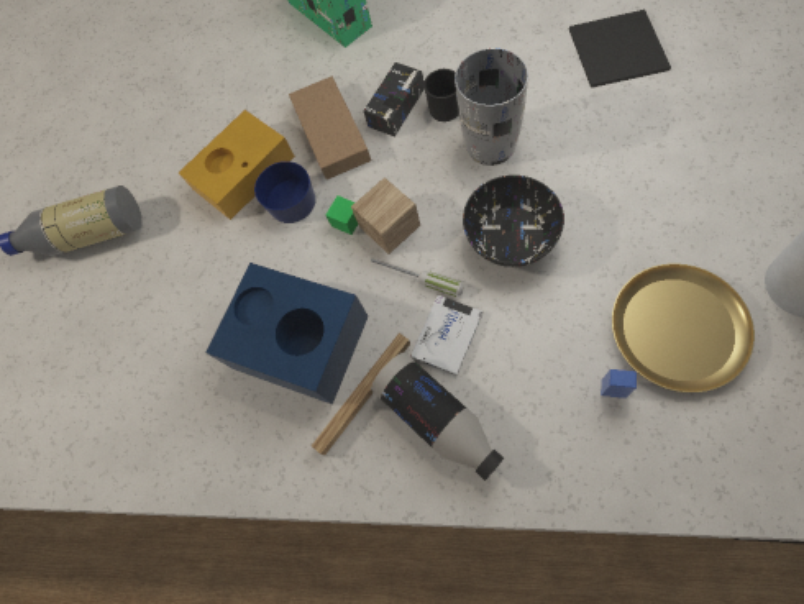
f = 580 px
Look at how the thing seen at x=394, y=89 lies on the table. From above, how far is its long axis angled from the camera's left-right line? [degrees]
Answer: 62°
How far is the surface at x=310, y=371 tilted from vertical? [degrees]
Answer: 89°
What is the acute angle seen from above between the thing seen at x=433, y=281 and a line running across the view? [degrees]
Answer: 23°
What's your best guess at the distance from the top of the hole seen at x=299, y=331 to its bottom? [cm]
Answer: 4.7 cm
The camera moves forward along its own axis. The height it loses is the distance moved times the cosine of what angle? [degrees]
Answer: 22°
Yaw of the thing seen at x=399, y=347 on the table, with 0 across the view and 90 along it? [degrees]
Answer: 52°
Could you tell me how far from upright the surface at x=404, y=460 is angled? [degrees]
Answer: 90°
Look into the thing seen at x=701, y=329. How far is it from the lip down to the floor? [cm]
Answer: 1.2 cm
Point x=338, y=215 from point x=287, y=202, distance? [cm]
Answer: 8.8 cm
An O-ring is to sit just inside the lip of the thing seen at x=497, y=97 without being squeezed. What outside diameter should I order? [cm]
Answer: 7.9 cm
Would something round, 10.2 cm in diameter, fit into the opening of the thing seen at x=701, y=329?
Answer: yes
